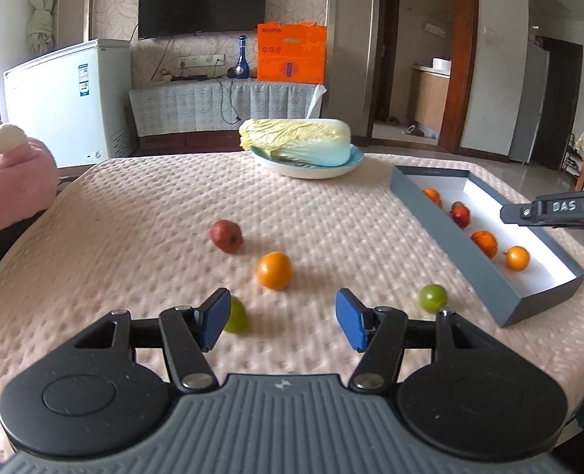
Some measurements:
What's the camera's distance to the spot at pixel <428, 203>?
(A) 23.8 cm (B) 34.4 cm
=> B
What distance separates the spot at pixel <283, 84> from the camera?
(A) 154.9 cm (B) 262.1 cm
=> A
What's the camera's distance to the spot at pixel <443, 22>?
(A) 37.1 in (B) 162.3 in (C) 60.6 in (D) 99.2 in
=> D
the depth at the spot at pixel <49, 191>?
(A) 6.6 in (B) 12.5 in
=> B
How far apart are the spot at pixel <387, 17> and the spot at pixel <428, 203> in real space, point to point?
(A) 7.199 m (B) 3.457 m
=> B
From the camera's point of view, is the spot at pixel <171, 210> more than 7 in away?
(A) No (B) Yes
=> B
